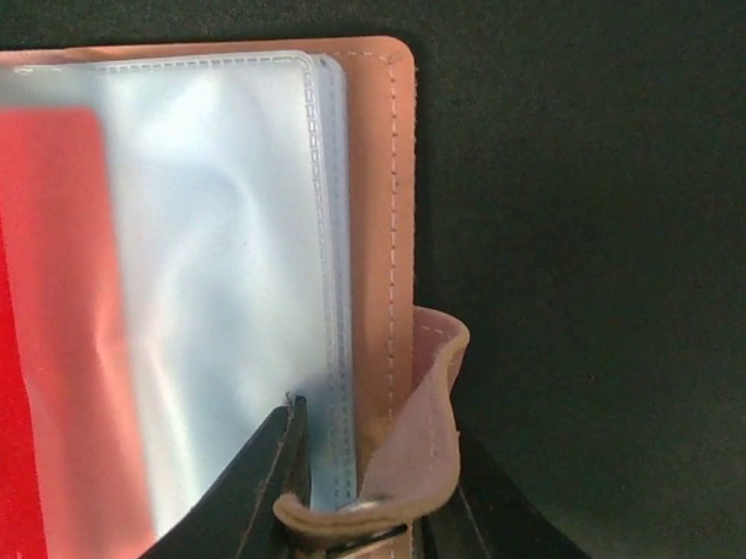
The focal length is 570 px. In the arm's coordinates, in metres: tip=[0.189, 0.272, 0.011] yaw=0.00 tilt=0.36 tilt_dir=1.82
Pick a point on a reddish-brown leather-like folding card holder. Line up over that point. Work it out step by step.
Reddish-brown leather-like folding card holder: at (397, 177)
Going straight down, the gripper lands at: (361, 433)
Offset right in the image ≈ 0.007 m
Offset up in the image ≈ 0.043 m
Image right, in the arm's axes = (cos(yaw), sin(yaw)) = (cos(0.00), sin(0.00)) = (1.000, 0.000)
Image up, in the arm's axes = (-sin(yaw), cos(yaw)) = (0.000, 1.000)
Move = offset right × image right + offset up × image up = 0.007 × (1.000, 0.000) + 0.043 × (0.000, 1.000) = (0.007, 0.043) m
Target = tip + move = (0.189, 0.272) + (0.007, 0.043) = (0.196, 0.315) m
Length of the move = √(0.007² + 0.043²) = 0.044 m
Already lined up (within 0.02 m)? 0.044 ≥ 0.02, so no
